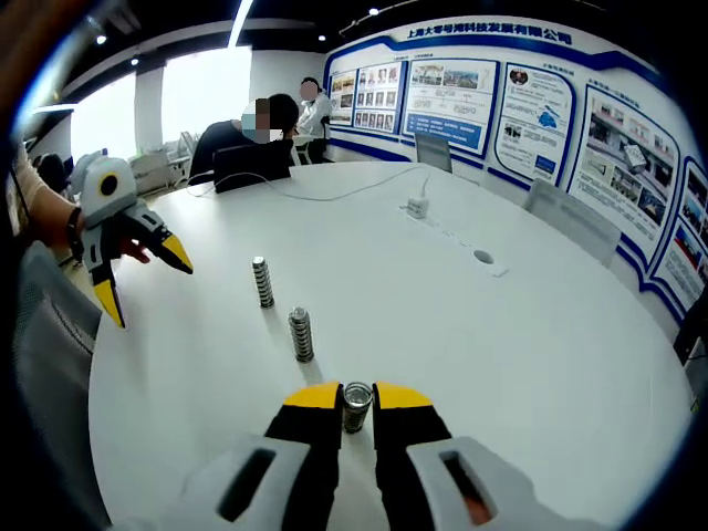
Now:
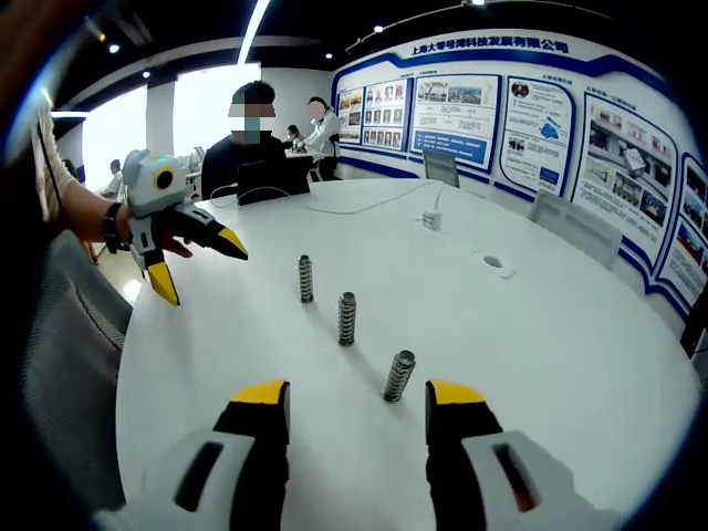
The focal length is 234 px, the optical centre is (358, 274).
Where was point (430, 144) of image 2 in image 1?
[423, 127]
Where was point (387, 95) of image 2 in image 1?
[381, 78]
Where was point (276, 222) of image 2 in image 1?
[249, 212]
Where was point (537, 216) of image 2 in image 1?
[532, 206]
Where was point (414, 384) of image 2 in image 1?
hidden
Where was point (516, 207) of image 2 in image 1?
[510, 194]
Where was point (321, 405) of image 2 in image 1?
hidden
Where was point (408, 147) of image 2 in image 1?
[400, 130]
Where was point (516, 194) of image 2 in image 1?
[510, 181]
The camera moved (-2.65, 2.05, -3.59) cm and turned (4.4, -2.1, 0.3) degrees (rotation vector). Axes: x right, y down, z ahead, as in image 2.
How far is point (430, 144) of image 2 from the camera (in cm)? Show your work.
Match in image 1: (423, 127)
Lens distortion: too large to triangulate
Estimated depth ≈ 231.9 cm
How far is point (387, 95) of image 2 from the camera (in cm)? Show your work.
Match in image 1: (381, 78)
Lens distortion: too large to triangulate
Estimated depth ≈ 256.4 cm
